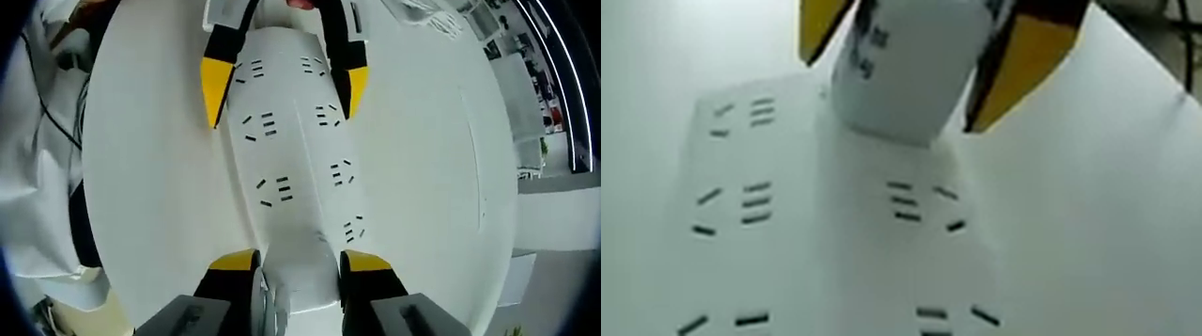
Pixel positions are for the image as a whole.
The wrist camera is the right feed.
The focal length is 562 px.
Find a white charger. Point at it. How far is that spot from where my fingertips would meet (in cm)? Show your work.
Where the fingertips would meet: pixel (822, 331), depth ~ 12.4 cm
White charger: pixel (896, 48), depth ~ 16.5 cm
Forward = object depth - fingertip depth = 16.5 - 12.4 = 4.1 cm
Right of the fingertips ~ 2.1 cm
Down from the fingertips ~ -7.0 cm
Distance = sqrt(forward**2 + right**2 + down**2) = sqrt(4.1**2 + 2.1**2 + (-7.0)**2) = 8.4 cm
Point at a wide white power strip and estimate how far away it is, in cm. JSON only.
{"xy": [824, 334], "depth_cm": 11.2}
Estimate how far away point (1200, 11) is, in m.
2.581
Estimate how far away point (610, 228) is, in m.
0.180
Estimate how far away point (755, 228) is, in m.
0.140
